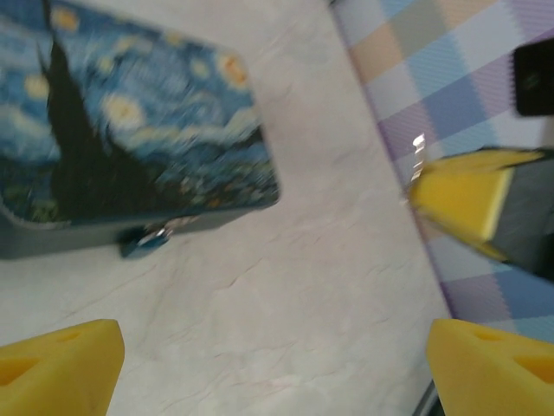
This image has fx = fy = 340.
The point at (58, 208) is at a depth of 14.8 centimetres.
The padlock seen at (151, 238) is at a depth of 21.9 centimetres.
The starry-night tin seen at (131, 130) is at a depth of 18.5 centimetres.
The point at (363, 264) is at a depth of 45.6 centimetres.
